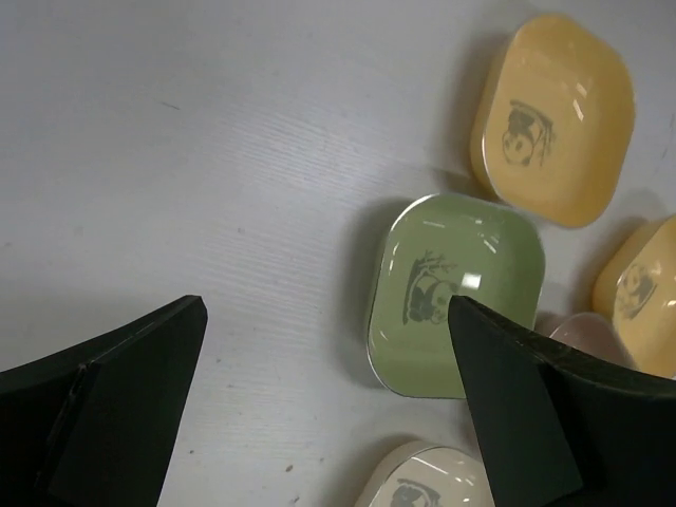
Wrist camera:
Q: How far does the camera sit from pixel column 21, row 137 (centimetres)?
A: Pixel column 21, row 137 sits about 21.5cm away.
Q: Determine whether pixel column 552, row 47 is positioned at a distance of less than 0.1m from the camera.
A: no
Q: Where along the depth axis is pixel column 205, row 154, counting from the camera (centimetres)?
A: Roughly 24.9cm from the viewpoint.
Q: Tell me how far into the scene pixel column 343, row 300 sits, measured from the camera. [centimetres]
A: It's 29.5cm away.
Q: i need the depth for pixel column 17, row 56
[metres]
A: That's 0.210m.
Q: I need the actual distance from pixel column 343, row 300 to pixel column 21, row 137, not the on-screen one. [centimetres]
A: Close to 21.0cm.
